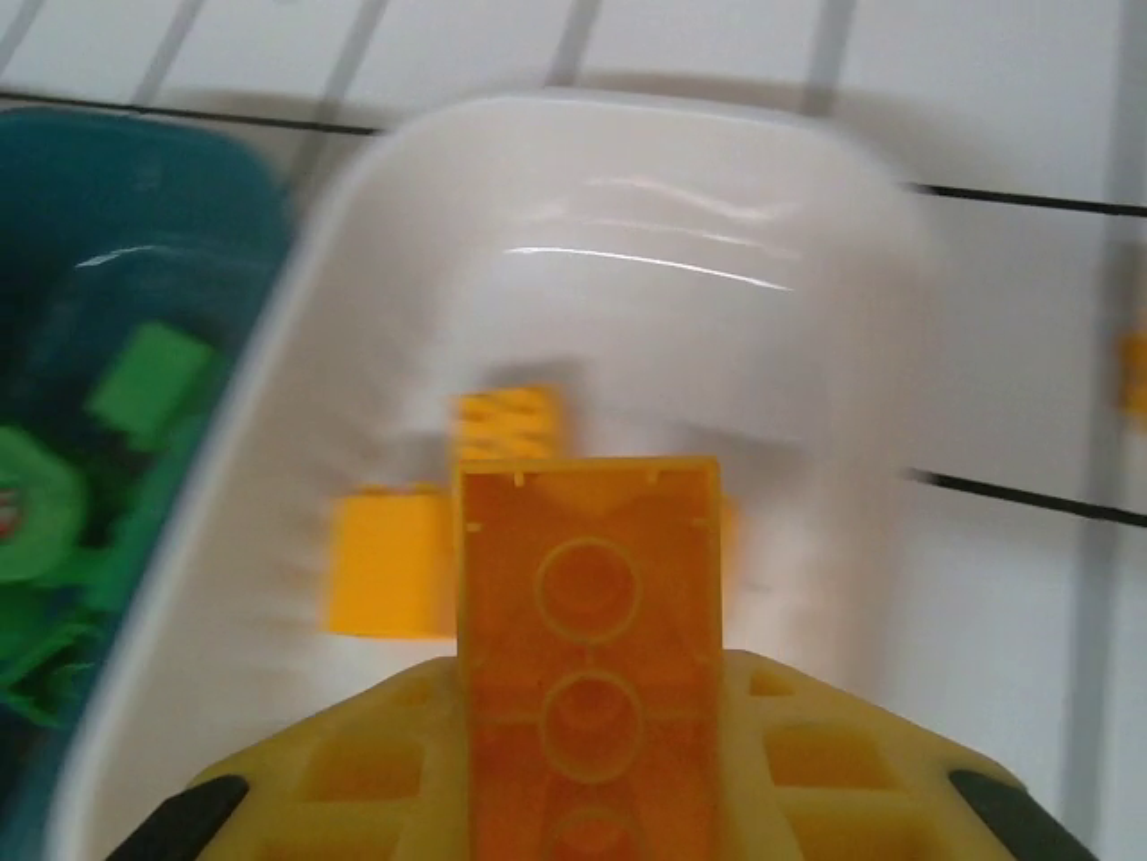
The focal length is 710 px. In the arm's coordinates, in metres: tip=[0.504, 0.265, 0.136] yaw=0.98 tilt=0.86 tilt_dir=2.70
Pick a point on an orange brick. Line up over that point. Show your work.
Orange brick: at (592, 610)
Going straight down, the gripper lands at: (588, 699)
Error right in the image ≈ 0.003 m
Error up in the image ≈ 0.009 m
Image right, in the arm's axes = (cos(yaw), sin(yaw)) = (cos(0.98), sin(0.98)) = (0.557, 0.830)
Image up, in the arm's axes = (-sin(yaw), cos(yaw)) = (-0.830, 0.557)
Move = error right × image right + error up × image up = 0.003 × (0.557, 0.830) + 0.009 × (-0.830, 0.557) = (-0.006, 0.008) m
Target = tip + move = (0.504, 0.265) + (-0.006, 0.008) = (0.498, 0.273) m
Distance to move = √((-0.006)² + 0.008²) = 0.010 m
Already lined up (within 0.02 m)? 0.010 < 0.02, so yes
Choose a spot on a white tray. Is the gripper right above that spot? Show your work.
White tray: at (628, 216)
Going straight down, the gripper lands at: (588, 699)
Error right in the image ≈ 0.001 m
Error up in the image ≈ 0.145 m
Image right, in the arm's axes = (cos(yaw), sin(yaw)) = (cos(0.98), sin(0.98)) = (0.557, 0.830)
Image up, in the arm's axes = (-sin(yaw), cos(yaw)) = (-0.830, 0.557)
Move = error right × image right + error up × image up = 0.001 × (0.557, 0.830) + 0.145 × (-0.830, 0.557) = (-0.120, 0.082) m
Target = tip + move = (0.504, 0.265) + (-0.120, 0.082) = (0.384, 0.347) m
Distance to move = √((-0.120)² + 0.082²) = 0.145 m
Lined up (within 0.02 m)? 0.145 ≥ 0.02, so no
